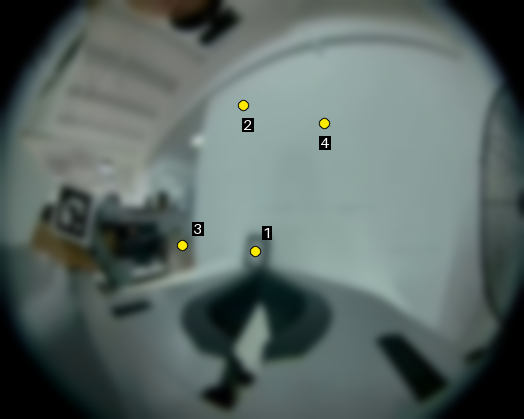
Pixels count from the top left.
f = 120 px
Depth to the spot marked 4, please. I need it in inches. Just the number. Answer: 17.5
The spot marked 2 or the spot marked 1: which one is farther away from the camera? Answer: spot marked 2
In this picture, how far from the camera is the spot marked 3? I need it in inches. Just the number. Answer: 124.6
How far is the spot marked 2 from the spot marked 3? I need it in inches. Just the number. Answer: 148.8
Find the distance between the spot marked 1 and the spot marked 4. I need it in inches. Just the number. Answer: 25.7
